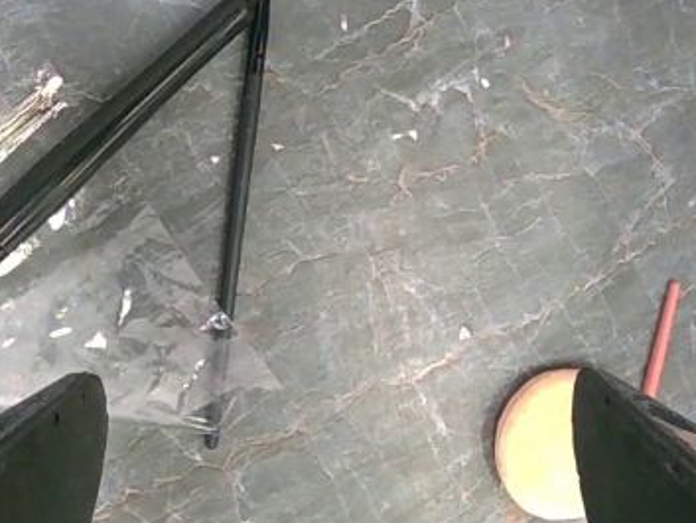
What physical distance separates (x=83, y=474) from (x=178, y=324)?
15.0 centimetres

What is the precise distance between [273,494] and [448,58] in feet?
0.542

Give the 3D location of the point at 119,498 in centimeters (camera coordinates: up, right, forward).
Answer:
(-8.1, -7.9, 29.0)

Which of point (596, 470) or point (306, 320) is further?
point (306, 320)

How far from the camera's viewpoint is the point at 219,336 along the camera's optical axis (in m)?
0.288

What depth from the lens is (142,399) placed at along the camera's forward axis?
286mm

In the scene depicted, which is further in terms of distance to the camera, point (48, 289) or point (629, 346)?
point (629, 346)

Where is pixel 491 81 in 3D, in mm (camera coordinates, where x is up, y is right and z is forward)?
(63, 50, 300)

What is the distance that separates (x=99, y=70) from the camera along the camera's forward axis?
26.7cm

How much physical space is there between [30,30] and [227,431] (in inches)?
5.71

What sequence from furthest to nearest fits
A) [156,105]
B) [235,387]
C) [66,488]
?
1. [235,387]
2. [156,105]
3. [66,488]

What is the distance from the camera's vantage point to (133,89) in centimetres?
26.4

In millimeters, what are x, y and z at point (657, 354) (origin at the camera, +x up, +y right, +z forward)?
(-36, 120, 330)

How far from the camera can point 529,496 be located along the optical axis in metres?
0.318

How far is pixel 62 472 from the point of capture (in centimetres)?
12.3

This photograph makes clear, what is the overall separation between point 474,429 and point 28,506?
229 mm

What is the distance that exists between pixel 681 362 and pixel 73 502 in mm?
271

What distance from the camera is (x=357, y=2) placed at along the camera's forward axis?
0.284 m

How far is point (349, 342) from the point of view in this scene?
0.990 feet

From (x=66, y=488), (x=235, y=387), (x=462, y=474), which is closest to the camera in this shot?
(x=66, y=488)

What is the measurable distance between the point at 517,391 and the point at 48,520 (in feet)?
0.751

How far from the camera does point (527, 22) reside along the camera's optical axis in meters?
0.299
